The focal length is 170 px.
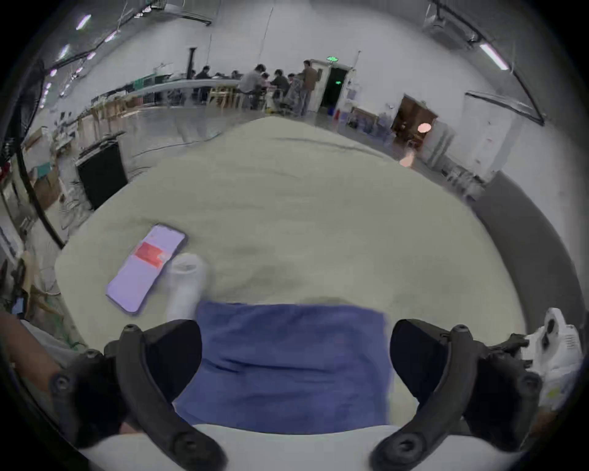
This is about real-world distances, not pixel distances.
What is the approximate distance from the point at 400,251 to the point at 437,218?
437 mm

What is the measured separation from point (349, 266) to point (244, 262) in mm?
189

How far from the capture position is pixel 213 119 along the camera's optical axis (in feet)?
8.414

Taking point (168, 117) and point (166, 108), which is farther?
point (166, 108)

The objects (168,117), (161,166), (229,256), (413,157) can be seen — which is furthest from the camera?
(413,157)

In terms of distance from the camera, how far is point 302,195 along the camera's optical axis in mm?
431

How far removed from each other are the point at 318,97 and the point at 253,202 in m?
7.024

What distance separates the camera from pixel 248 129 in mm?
730

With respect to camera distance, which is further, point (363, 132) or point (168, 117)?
point (363, 132)

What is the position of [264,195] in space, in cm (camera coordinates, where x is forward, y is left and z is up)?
(39.9, 7.1, 9.6)

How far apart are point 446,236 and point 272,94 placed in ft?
14.908

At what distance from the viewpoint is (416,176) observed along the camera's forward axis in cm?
95.6

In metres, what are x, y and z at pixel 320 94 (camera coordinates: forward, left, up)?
(5.025, -0.954, 5.229)

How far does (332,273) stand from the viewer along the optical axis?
295 millimetres

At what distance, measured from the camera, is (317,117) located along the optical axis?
475.1 centimetres

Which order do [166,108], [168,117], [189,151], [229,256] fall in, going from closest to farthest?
[229,256] → [189,151] → [168,117] → [166,108]

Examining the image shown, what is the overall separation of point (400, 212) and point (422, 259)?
0.189 meters

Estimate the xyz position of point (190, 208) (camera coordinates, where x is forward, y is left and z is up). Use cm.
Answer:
(32.0, 21.8, 5.7)

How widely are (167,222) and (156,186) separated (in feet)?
0.501

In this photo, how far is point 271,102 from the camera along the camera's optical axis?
11.324ft

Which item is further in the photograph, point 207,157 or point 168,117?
point 168,117

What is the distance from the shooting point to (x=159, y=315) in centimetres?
16.2

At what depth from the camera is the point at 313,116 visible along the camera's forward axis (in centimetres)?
461.9
